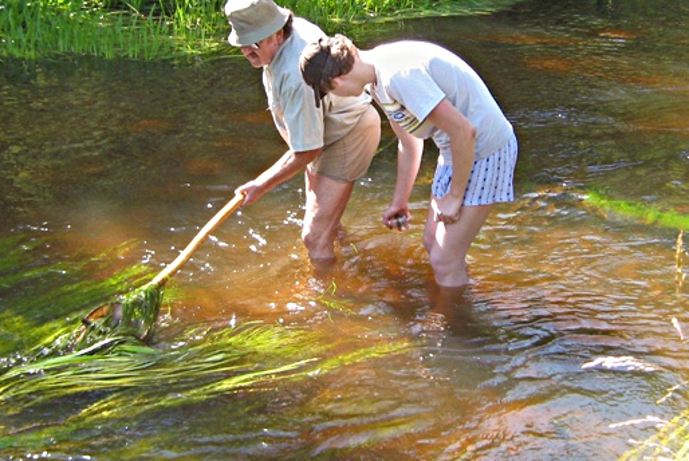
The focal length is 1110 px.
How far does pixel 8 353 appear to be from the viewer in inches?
156

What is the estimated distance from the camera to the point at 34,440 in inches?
137

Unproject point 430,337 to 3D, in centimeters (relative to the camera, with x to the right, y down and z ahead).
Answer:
(33, 40, 423)

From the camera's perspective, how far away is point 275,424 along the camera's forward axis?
3.61m

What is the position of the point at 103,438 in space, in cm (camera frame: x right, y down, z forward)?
(-76, 65, 351)

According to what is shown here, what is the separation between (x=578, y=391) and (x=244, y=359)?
3.84 feet

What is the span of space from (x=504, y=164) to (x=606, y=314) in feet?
2.49

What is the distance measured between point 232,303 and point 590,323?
1430mm

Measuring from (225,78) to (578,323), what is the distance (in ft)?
13.9

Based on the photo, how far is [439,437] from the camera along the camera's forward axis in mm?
3519

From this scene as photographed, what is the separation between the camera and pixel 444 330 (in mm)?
4279

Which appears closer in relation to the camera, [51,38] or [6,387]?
[6,387]

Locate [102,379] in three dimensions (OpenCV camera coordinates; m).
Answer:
(-0.82, 0.51, 3.77)

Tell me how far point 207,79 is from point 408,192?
3.84 meters

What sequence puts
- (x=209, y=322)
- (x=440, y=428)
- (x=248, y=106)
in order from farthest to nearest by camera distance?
1. (x=248, y=106)
2. (x=209, y=322)
3. (x=440, y=428)

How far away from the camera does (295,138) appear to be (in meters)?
4.21

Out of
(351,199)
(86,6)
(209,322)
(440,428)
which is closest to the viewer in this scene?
(440,428)

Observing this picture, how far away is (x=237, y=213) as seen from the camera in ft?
18.1

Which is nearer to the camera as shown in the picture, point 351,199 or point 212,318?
point 212,318

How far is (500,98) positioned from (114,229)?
313cm

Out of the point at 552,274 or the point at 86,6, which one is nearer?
the point at 552,274

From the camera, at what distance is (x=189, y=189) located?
18.8 feet

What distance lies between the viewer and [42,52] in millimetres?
8337
